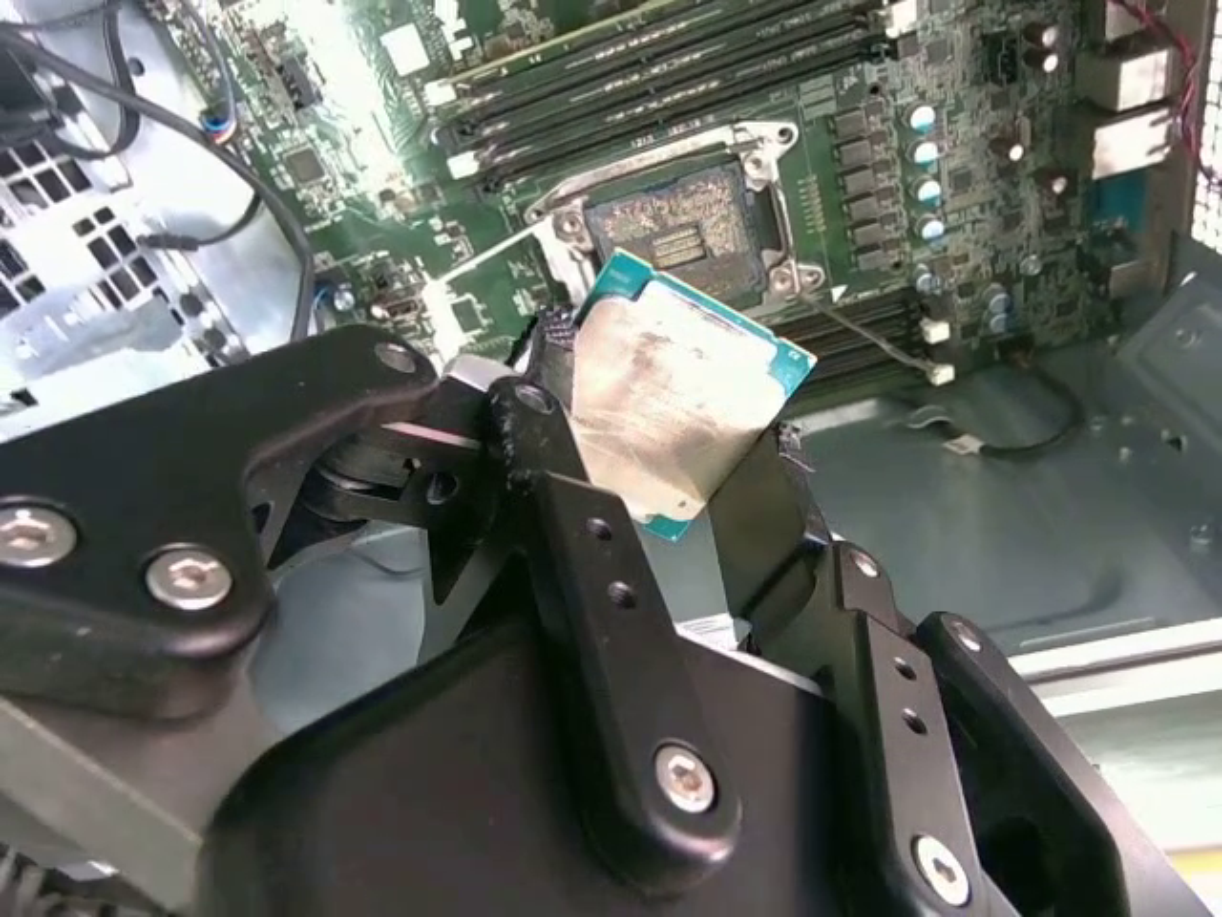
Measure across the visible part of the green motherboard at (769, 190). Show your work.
True size ≈ 29.9 cm
Endpoints: (281, 190), (1093, 190)
Apparent size = 1093 - 281 = 812 px
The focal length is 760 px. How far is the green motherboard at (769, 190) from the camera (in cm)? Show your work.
Depth = focal length * true size / apparent size = 760 * 29.9 / 812 = 28.0 cm
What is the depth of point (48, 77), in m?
0.28
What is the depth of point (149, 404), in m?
0.07
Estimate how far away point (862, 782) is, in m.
0.07
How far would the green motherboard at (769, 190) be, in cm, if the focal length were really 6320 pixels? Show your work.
Depth = focal length * true size / apparent size = 6320 * 29.9 / 812 = 232.7 cm
